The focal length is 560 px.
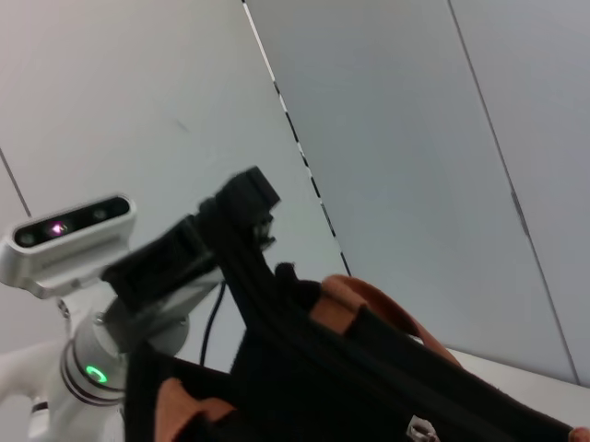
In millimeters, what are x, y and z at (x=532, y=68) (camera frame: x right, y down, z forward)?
(219, -146, 534)

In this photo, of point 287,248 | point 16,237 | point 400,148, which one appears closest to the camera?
point 16,237

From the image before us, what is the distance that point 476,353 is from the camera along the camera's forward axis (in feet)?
2.568

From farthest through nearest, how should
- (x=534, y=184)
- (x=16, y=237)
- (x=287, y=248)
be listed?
(x=287, y=248)
(x=534, y=184)
(x=16, y=237)

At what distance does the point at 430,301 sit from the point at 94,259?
584mm

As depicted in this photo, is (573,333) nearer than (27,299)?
Yes

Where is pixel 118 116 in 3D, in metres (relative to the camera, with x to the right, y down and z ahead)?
(-0.268, -0.156, 0.824)

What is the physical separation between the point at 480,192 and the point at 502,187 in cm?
3.6

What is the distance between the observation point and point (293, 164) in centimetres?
95.0

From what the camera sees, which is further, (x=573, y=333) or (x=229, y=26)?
(x=229, y=26)

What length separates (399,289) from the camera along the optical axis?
875mm

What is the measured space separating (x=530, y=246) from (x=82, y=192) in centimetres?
60.1

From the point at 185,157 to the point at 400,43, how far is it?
37.6 centimetres

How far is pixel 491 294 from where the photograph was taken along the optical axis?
708mm

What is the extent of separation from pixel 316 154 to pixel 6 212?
0.463m

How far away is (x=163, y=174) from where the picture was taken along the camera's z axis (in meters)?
0.855

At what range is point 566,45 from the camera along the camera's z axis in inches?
19.50

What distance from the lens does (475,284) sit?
0.727m

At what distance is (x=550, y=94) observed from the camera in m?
0.526

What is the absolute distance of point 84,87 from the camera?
80.3 cm

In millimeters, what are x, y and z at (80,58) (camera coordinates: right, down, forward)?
(-313, -233, 800)

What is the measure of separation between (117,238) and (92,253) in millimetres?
20

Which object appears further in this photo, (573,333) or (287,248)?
(287,248)
